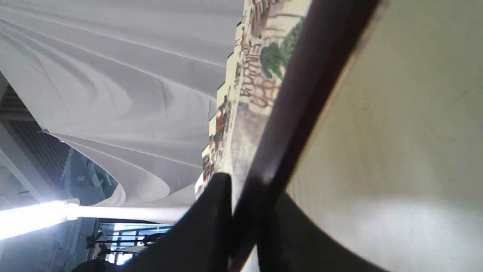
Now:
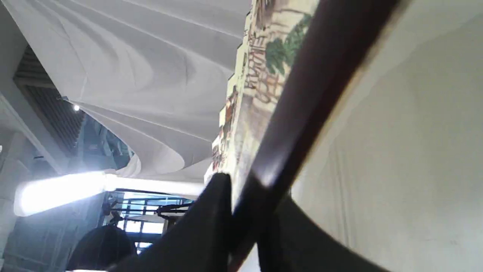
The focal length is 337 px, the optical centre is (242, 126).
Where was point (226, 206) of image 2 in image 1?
on the gripper
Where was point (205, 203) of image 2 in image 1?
on the gripper
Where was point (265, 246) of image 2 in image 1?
on the gripper
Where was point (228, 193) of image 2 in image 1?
on the gripper
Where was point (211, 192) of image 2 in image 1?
on the gripper
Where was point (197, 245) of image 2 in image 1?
on the gripper
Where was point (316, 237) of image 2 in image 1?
on the gripper
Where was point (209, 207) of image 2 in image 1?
on the gripper
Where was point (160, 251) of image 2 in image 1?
on the gripper
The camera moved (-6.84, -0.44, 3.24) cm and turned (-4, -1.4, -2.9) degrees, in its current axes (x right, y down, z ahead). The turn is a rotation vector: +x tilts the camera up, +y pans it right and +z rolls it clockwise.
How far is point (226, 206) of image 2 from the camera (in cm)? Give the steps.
Match in image 1: it moves with the camera, so can't triangulate
Depth: about 9.7 cm
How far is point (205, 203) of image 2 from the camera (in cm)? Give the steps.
Match in image 1: it moves with the camera, so can't triangulate
Depth: about 9.2 cm
